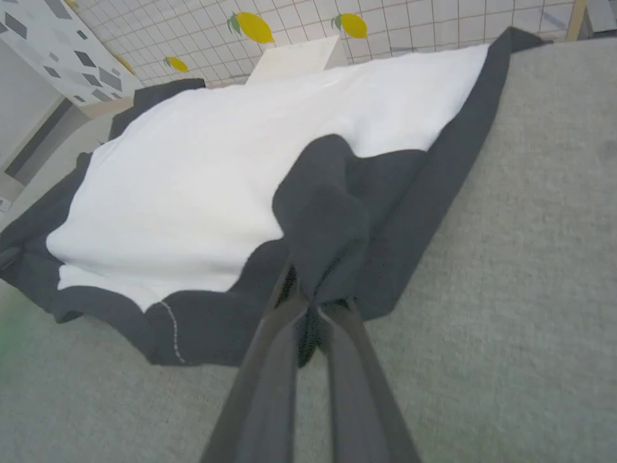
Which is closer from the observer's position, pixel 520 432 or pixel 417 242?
pixel 520 432

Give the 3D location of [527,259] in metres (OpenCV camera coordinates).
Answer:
(0.098, 0.013, 0.143)

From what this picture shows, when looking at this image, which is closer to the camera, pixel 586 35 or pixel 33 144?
pixel 586 35

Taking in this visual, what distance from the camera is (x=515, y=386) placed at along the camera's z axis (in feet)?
0.398

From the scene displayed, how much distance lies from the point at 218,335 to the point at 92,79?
1.467 meters

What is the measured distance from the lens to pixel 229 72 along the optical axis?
0.967m

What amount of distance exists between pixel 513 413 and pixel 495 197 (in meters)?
0.099

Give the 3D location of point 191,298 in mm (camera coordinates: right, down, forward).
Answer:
(-67, 38, 181)

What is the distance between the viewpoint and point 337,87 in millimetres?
217

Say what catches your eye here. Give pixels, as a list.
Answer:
- garment (198, 180)

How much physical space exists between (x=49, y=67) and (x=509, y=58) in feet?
5.385

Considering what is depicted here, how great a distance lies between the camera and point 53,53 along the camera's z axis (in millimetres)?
1123

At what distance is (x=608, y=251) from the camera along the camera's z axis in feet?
0.437

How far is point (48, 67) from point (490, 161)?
1.668 m

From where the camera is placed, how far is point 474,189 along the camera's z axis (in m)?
0.171

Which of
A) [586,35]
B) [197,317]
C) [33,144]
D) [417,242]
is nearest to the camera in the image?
[417,242]

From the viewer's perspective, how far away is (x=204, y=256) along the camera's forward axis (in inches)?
7.04

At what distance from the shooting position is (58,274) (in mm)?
229
